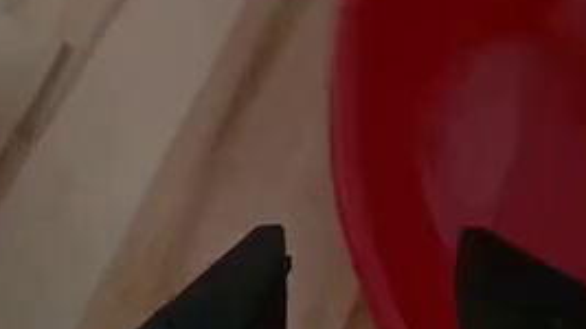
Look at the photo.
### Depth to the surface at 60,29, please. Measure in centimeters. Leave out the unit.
27.9

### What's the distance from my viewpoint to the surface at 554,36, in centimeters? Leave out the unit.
26.3

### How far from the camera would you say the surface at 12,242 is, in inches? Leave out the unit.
10.4

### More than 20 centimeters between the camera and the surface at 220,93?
yes

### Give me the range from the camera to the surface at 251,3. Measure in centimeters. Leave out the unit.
29.7

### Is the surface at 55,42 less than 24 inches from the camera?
yes

